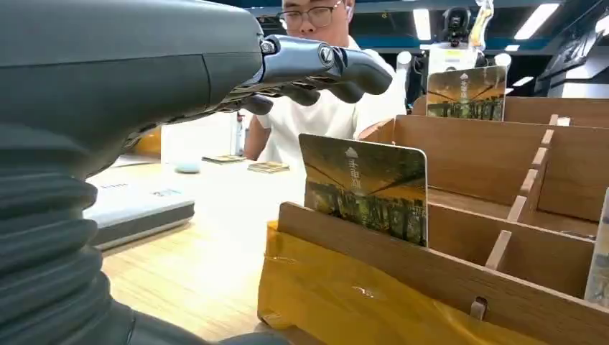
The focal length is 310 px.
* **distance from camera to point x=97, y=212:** 234 mm
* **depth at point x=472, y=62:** 1753 mm
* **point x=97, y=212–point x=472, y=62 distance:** 1996 mm
